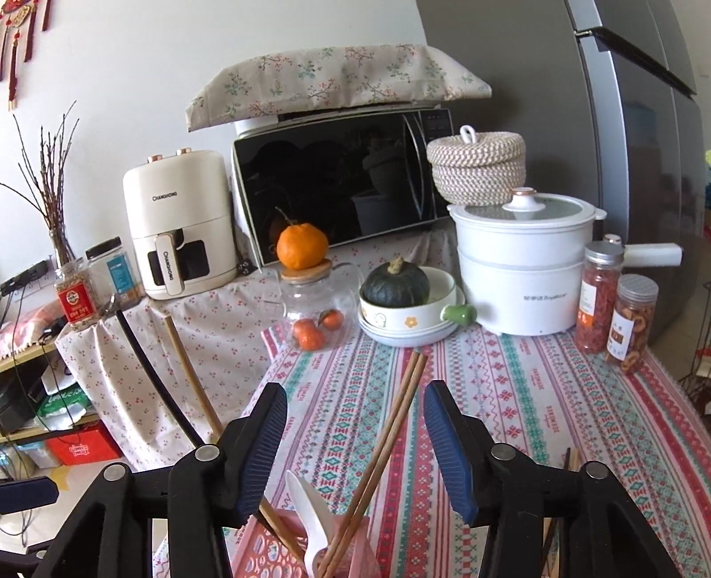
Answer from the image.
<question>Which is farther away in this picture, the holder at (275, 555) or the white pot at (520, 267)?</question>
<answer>Looks like the white pot.</answer>
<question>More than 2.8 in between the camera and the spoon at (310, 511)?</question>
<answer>yep</answer>
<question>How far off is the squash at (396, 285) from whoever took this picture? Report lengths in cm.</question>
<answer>That's 47.9 cm.</answer>
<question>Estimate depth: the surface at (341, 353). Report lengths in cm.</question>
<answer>Maybe 51.3 cm.</answer>
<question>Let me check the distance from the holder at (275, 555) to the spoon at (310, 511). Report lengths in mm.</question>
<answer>That's roughly 72 mm.</answer>
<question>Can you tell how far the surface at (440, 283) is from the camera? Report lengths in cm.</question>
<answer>The camera is 51.7 cm from the surface at (440, 283).</answer>
